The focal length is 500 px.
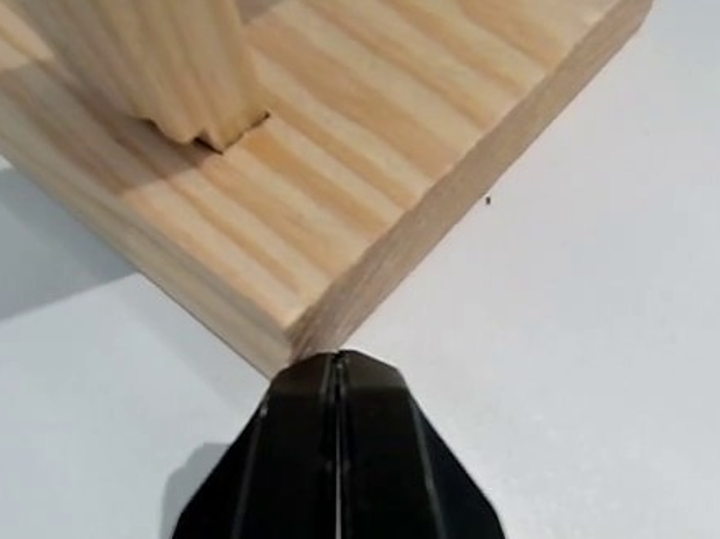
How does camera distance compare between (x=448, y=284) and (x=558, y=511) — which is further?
(x=448, y=284)

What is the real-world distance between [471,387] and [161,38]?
0.281 feet

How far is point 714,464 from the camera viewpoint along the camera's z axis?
3.88 inches

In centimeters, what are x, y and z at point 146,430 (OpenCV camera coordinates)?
(-4.5, 3.4, 10.0)

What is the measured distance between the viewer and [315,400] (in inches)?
2.83

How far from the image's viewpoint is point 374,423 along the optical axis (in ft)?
0.223

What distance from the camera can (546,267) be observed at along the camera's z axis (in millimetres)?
121

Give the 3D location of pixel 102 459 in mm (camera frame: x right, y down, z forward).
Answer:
(-53, 39, 96)

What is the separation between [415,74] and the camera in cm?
11.8

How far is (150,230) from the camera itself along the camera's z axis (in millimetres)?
96

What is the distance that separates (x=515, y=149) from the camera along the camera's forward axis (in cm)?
13.5

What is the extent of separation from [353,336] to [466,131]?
50 mm

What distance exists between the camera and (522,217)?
0.130m

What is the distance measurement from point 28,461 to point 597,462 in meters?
0.115

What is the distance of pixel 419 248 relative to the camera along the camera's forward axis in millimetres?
116

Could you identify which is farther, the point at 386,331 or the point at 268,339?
the point at 386,331

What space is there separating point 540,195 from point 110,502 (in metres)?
0.122

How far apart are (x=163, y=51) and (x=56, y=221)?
0.218 feet

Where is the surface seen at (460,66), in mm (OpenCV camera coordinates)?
(22, -45, 120)

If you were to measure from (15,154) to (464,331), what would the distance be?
4.79 inches
